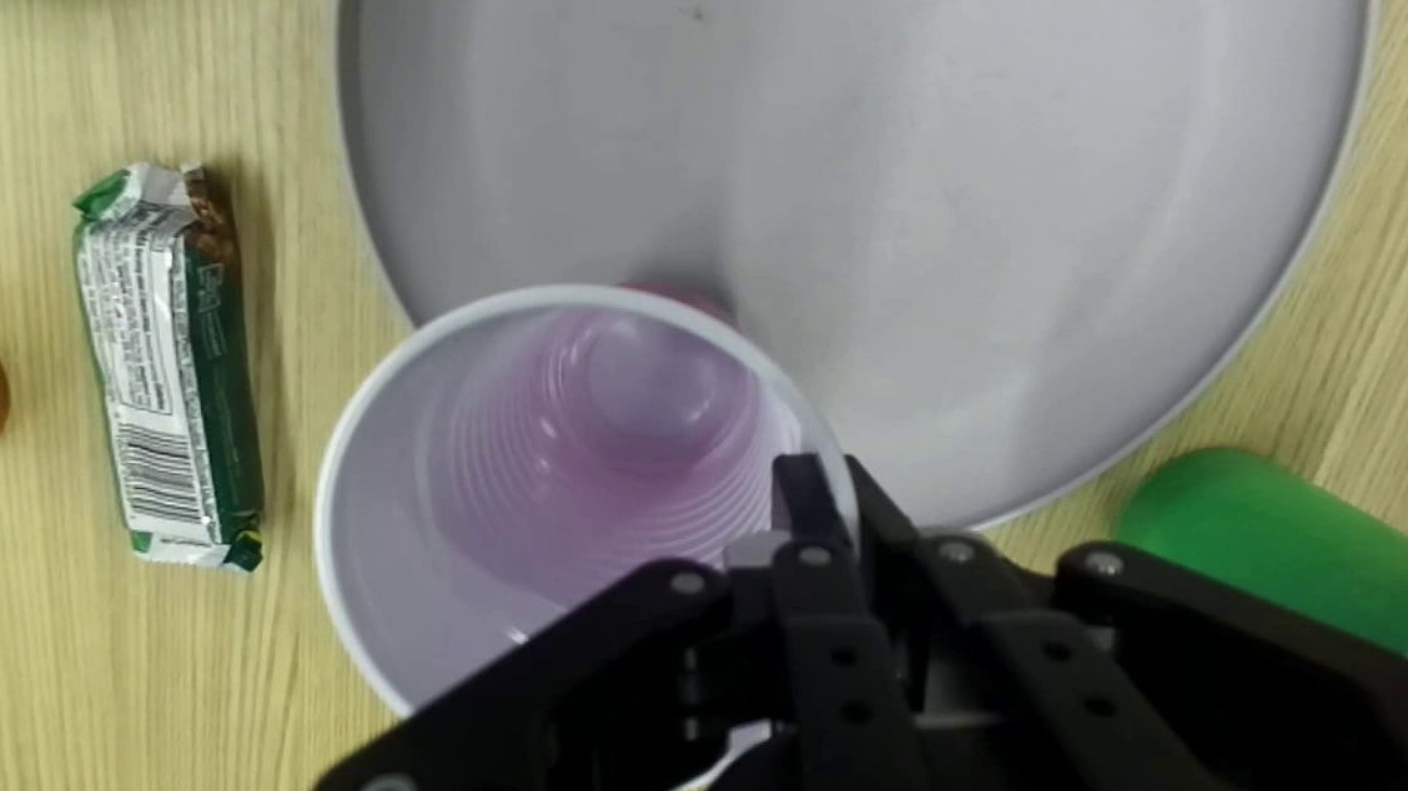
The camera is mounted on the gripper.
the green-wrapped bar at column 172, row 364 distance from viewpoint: 26.4 centimeters
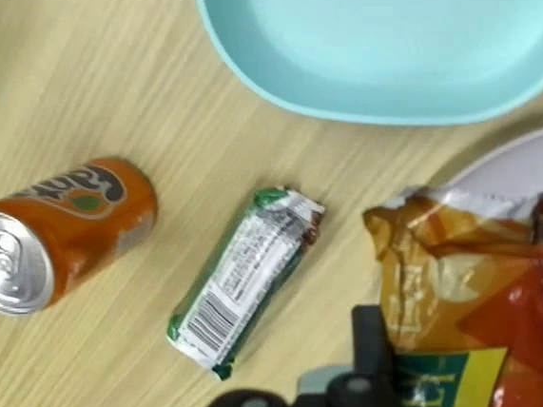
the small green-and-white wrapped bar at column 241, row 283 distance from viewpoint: 38.8 centimeters
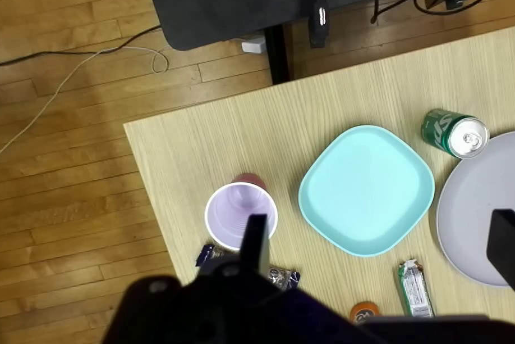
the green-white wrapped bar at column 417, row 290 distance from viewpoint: 67.4 centimeters
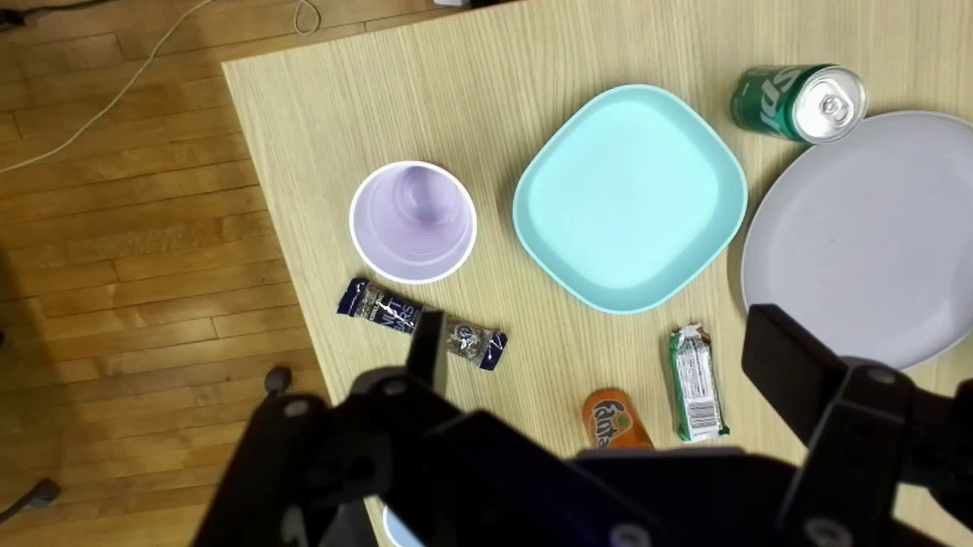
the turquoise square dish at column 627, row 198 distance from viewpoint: 52.1 centimeters
